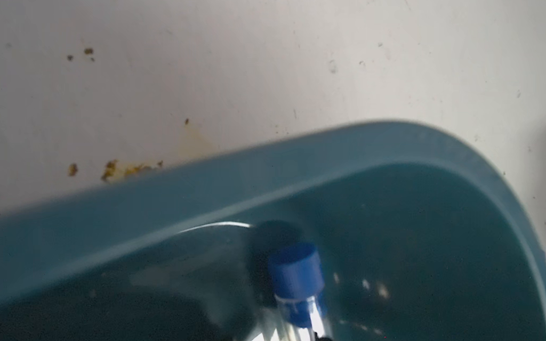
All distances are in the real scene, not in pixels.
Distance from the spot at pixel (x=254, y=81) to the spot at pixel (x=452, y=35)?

11.5cm.

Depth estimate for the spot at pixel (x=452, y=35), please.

17.1cm.

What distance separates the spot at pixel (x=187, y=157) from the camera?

9.9cm.

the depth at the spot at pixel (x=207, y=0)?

10.2cm.

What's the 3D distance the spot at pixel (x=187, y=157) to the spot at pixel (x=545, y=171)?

22.4cm.

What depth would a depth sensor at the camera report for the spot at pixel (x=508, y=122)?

19.8cm.

